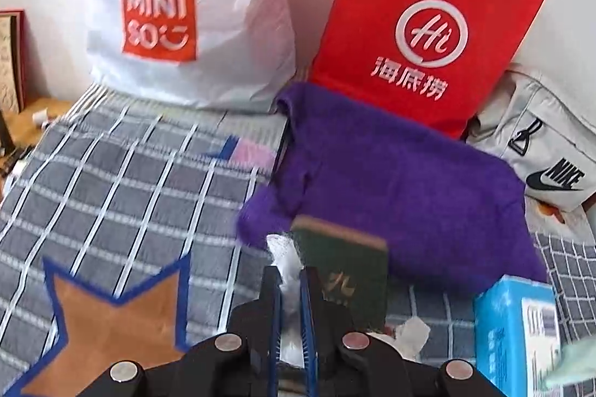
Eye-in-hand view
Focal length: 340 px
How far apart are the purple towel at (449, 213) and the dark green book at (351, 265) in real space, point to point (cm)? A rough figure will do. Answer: Roughly 21cm.
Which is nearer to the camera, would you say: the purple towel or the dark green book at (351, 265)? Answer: The dark green book.
